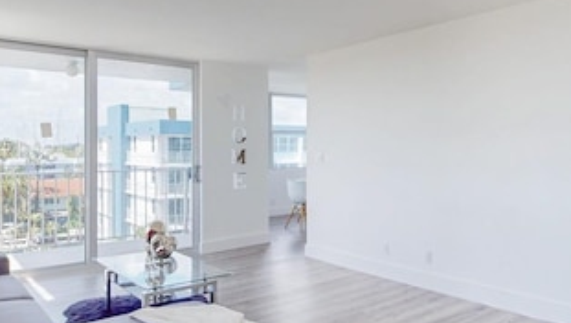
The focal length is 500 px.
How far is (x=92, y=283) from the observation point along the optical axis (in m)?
5.03

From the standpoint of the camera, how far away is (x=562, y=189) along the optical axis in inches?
132

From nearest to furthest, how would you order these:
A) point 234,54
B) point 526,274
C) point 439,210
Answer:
point 526,274 < point 439,210 < point 234,54

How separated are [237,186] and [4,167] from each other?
249 centimetres

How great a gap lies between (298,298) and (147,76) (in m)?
3.43

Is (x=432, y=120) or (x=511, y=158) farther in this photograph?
(x=432, y=120)

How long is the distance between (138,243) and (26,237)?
3.57ft

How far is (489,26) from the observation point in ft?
12.5

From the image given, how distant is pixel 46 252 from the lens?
5660mm

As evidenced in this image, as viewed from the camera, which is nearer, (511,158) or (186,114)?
(511,158)

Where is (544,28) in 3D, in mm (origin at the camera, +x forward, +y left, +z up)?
(3414, -1935, 995)

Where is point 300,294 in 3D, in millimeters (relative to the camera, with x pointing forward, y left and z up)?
(4407, -159, -1161)

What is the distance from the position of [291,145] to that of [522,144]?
6.21 metres

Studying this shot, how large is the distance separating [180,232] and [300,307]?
2.80 m

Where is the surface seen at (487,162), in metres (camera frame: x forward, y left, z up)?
(3.88, -1.68, -0.01)

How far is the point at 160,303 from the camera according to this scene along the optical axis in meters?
3.43

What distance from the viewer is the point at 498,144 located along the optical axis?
12.4 feet

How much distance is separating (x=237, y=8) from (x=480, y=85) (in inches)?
80.7

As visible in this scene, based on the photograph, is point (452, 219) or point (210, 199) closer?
point (452, 219)

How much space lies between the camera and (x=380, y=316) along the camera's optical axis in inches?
147

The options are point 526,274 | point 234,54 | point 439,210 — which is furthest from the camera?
point 234,54

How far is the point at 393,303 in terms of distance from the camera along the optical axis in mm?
4034

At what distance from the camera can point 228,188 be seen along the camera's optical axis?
6580 millimetres
